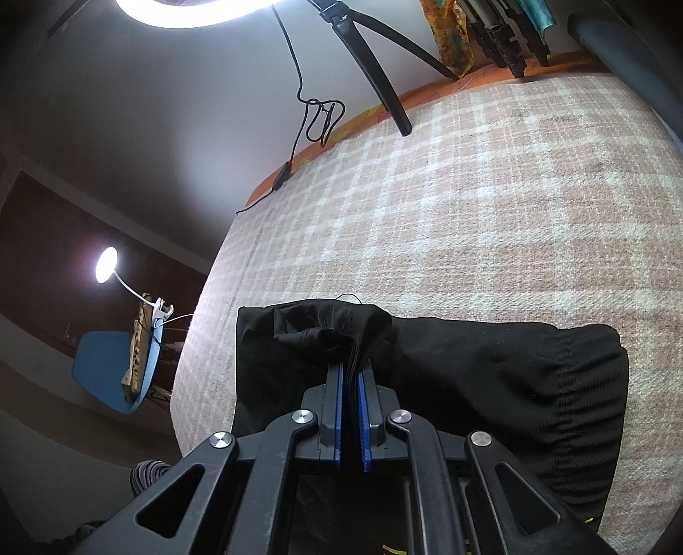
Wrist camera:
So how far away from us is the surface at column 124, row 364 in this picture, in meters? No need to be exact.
0.75 m.
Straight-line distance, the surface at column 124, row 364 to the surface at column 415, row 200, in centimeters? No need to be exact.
115 cm.
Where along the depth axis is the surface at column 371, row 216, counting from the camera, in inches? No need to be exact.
9 in.
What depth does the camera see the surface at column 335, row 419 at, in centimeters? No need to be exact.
8 cm.
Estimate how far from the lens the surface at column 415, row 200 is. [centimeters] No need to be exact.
19 cm.
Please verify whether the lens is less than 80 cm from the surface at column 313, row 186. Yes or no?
Yes.
